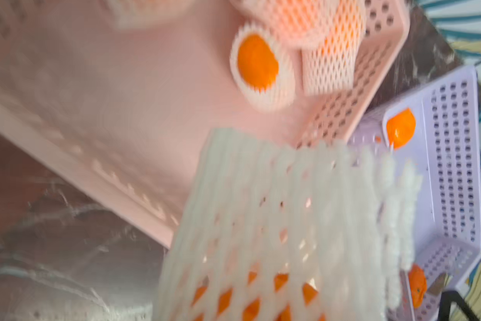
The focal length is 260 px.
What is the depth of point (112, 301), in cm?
24.5
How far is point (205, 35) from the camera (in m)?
0.256
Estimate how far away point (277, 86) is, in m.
0.236
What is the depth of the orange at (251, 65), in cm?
22.0
